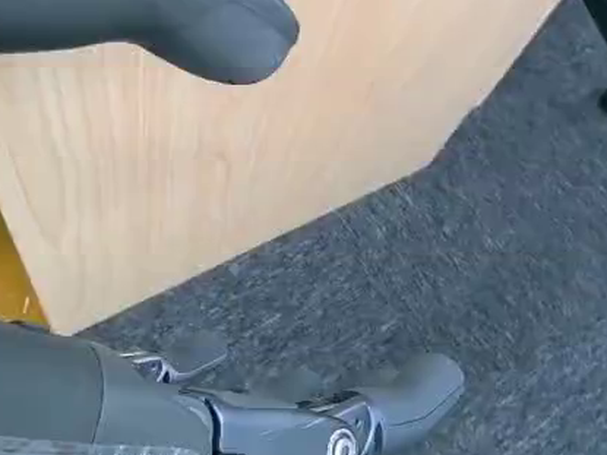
What is the true 3D distance from the surface at 537,438 to the surface at 48,63?
a. 0.825 metres b. 1.727 metres
a
Depth ordering question: the surface at 378,46 in front of the surface at 536,180 relative to the camera?
a. Yes b. No
a
is the surface at 360,130 behind the surface at 537,438 depth-wise
a. Yes b. No
b
Camera-to-surface at 313,245 range?
a. 1.952 metres b. 4.066 metres c. 0.450 metres d. 0.937 metres
d
Give an estimate of the distance between the surface at 360,130 and the surface at 48,274.
a. 0.377 metres b. 0.134 metres c. 0.631 metres d. 0.225 metres
a
Camera-to-surface at 48,274 range?
a. 0.621 metres b. 0.299 metres
a
